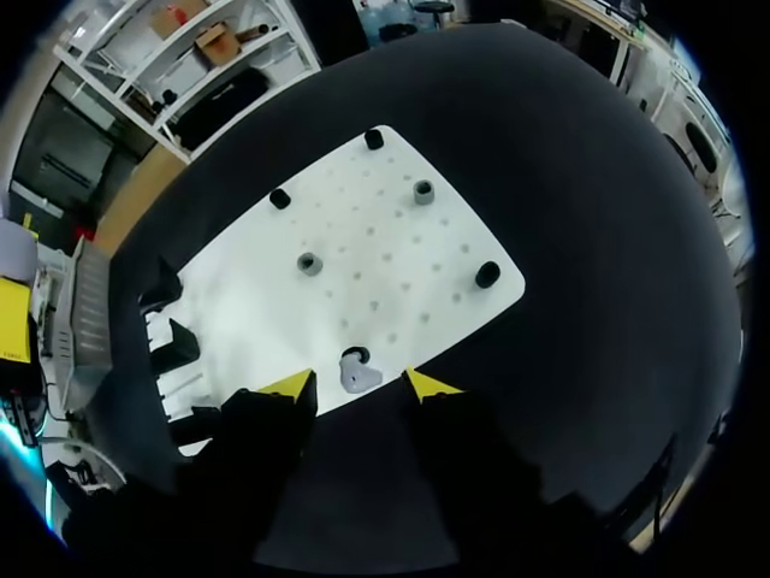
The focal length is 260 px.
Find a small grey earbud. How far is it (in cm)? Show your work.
Location: (357, 375)
Edges: (340, 380), (367, 364)
Size in the image = √((367 - 340)² + (380 - 364)²) = 31 px
Real size ≈ 1.3 cm
Depth = focal length × real size / size in the image = 260 × 1.3 / 31 = 10.9 cm
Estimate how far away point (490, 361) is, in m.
0.120
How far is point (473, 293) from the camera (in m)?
0.127
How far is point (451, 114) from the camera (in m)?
0.170
